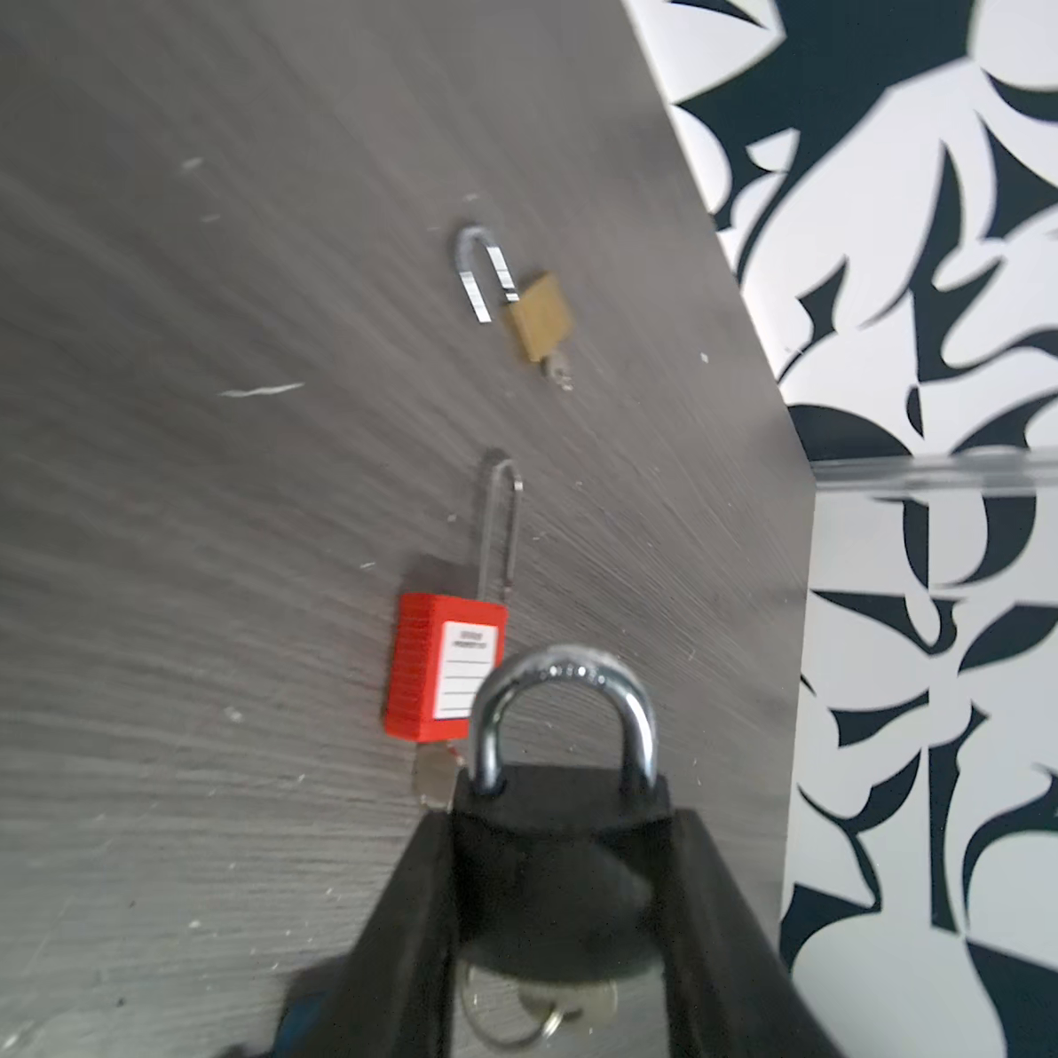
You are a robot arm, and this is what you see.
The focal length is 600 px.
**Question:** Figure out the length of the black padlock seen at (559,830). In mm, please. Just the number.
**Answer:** 46

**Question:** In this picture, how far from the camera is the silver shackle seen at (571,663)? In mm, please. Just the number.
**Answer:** 80

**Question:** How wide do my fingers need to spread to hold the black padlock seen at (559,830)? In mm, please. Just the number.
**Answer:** 31

